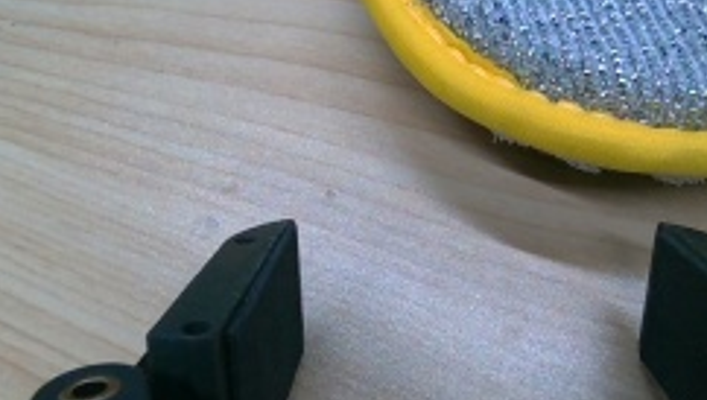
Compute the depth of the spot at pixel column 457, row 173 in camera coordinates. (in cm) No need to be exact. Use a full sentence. The z-distance from the camera to the spot at pixel column 457, row 173 is 13 cm.
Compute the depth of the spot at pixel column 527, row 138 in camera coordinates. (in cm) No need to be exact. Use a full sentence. Measured from the camera, the spot at pixel column 527, row 138 is 11 cm away.
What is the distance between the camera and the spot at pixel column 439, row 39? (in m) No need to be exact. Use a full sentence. The spot at pixel column 439, row 39 sits 0.11 m from the camera.
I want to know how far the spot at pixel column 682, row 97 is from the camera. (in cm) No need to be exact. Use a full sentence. In this image, the depth of the spot at pixel column 682, row 97 is roughly 10 cm.
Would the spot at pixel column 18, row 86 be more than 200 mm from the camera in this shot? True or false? false
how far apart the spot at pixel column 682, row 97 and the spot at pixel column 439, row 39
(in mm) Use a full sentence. The direct distance between the spot at pixel column 682, row 97 and the spot at pixel column 439, row 39 works out to 42 mm.
